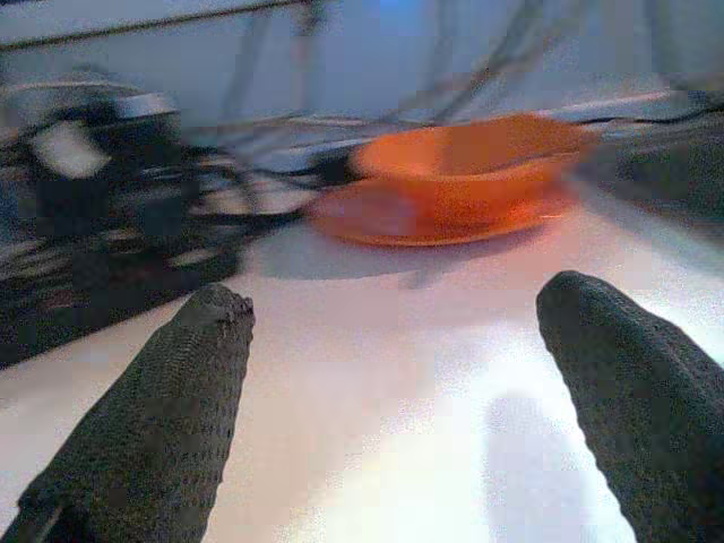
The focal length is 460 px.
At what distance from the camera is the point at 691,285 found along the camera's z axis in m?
0.26

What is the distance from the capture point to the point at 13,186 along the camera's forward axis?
1.468 feet

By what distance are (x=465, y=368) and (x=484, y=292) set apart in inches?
2.86

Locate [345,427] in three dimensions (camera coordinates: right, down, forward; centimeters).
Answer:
(-1.0, 6.9, 20.3)

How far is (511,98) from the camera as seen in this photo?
55.8 centimetres

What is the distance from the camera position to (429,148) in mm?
433

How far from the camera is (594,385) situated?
8.0 centimetres

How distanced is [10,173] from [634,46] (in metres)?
0.68

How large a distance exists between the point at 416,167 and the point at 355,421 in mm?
273

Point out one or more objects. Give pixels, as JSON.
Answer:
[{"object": "orange plate", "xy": [375, 221]}]

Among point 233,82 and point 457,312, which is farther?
point 233,82

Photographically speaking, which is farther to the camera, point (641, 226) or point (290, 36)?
point (290, 36)

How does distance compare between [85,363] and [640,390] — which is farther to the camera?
[85,363]

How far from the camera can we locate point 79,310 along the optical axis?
28.7 centimetres

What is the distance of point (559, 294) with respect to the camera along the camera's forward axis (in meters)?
0.09

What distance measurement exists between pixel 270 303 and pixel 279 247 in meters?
0.09

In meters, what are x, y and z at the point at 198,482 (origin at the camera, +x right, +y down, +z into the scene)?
(-0.026, 0.033, 0.070)

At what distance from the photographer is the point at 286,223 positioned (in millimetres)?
425
